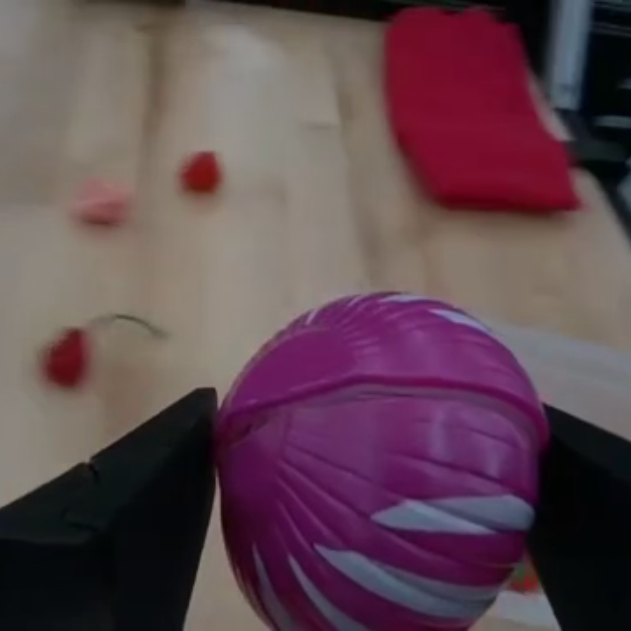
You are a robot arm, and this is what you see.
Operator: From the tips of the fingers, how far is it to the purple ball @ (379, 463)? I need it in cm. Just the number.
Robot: 3.3
